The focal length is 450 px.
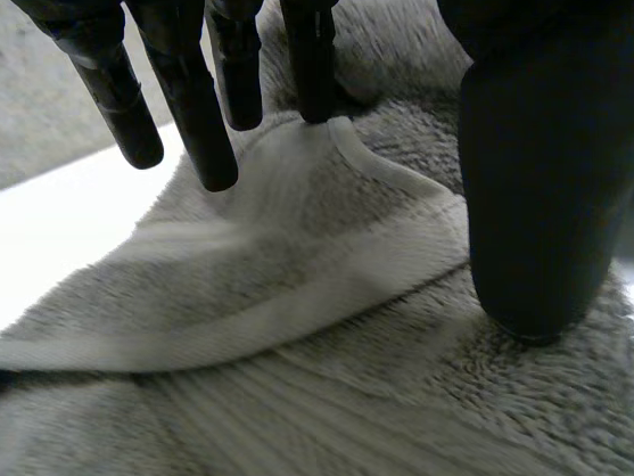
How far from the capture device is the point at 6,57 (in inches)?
22.19

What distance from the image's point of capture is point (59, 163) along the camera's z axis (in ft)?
2.047

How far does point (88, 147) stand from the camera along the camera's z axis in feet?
2.119

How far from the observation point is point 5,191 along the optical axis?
47.3cm

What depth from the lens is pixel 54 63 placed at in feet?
1.965

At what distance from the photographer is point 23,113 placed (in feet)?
1.924

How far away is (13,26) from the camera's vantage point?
1.845ft

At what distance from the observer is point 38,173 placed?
608 millimetres
